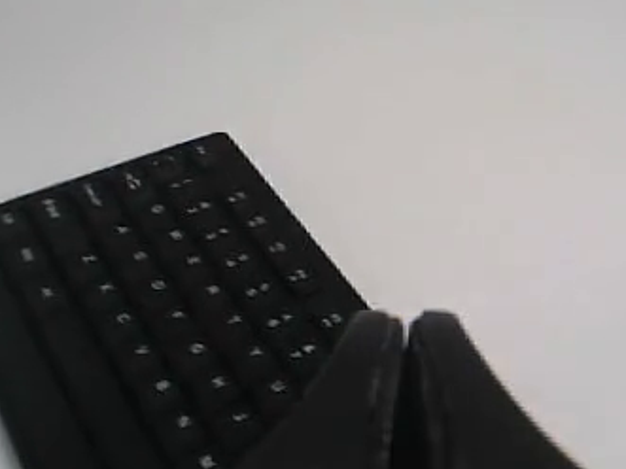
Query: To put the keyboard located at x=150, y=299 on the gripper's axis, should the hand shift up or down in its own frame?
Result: down
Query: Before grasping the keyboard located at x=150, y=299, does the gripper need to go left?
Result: Yes
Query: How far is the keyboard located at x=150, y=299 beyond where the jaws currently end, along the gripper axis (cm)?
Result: 25.2
